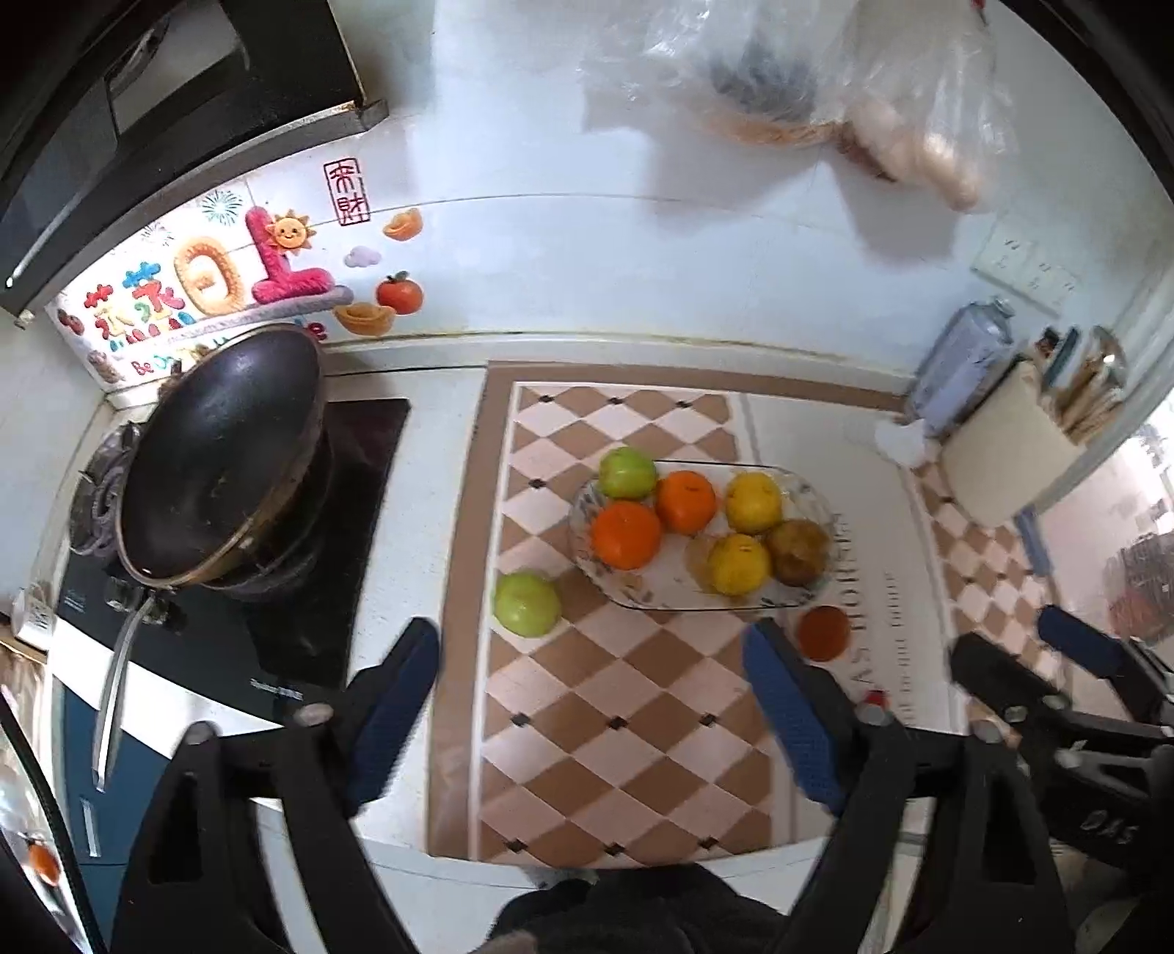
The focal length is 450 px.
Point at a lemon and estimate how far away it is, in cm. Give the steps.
Position in the image: (739, 561)
Endpoints: (738, 533), (738, 595)
Apparent size = 595 − 533 = 62 px
Real size ≈ 5.4 cm
Distance = focal length × real size / apparent size = 450 × 5.4 / 62 = 39.2 cm
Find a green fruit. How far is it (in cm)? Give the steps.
Position in the image: (527, 607)
Endpoints: (494, 604), (560, 604)
Apparent size = 560 − 494 = 66 px
Real size ≈ 5.5 cm
Distance = focal length × real size / apparent size = 450 × 5.5 / 66 = 37.5 cm
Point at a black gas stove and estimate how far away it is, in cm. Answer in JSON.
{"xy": [266, 657], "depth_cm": 35.4}
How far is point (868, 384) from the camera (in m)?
0.560
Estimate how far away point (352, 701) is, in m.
0.076
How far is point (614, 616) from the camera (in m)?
0.403
